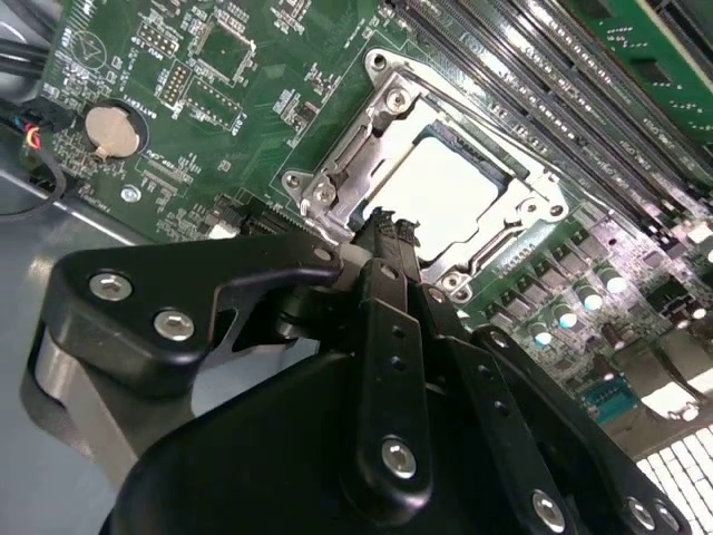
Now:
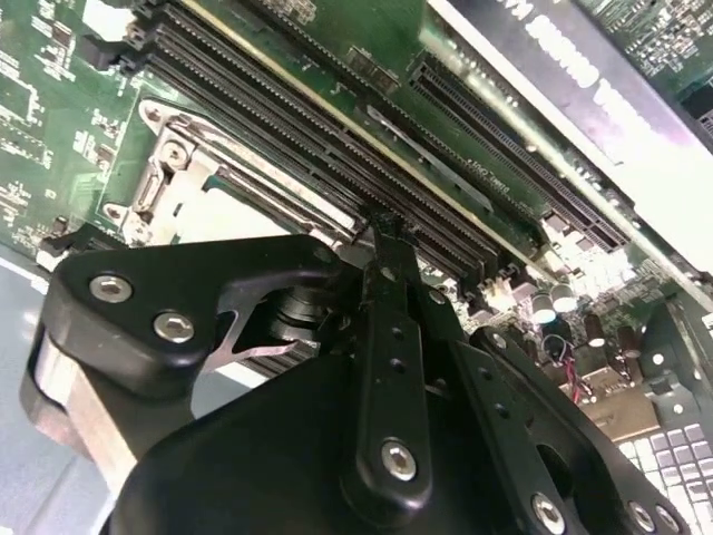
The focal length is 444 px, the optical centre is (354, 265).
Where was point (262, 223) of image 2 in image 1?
[469, 174]
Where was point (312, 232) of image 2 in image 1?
[512, 183]
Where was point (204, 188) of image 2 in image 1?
[415, 140]
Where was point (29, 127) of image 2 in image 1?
[232, 88]
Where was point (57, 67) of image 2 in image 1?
[289, 19]
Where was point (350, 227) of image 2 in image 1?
[549, 176]
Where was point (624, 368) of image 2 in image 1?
out of view
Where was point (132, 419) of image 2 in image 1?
on the gripper
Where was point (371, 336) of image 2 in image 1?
on the gripper
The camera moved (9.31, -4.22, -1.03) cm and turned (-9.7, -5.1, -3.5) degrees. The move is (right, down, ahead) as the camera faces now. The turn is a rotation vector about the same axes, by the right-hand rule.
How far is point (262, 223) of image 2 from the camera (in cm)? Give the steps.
Same point in image 1: (469, 174)
Lens distortion: small
With the camera's turn undone = (469, 174) rotated by (9.7, 5.1, 3.5) degrees = (528, 97)
Disparity in x = 528 − 262 = 266 px
Pixels from centre = 528 − 354 = 174 px
Depth = (focal length × move right − pixels from centre × move ahead) ÷ disparity = (444 × 9.31 − 174 × (-1.03)) ÷ 266 = (4133.64 − (-179.22)) ÷ 266 = 4312.86 ÷ 266 = 16.2 cm
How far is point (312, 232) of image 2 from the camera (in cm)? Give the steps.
Same point in image 1: (512, 183)
Lens distortion: small
With the camera's turn undone = (512, 183) rotated by (9.7, 5.1, 3.5) degrees = (574, 109)
Disparity in x = 574 − 312 = 262 px
Pixels from centre = 574 − 354 = 220 px
Depth = (focal length × move right − pixels from centre × move ahead) ÷ disparity = (444 × 9.31 − 220 × (-1.03)) ÷ 262 = (4133.64 − (-226.6)) ÷ 262 = 4360.24 ÷ 262 = 16.6 cm
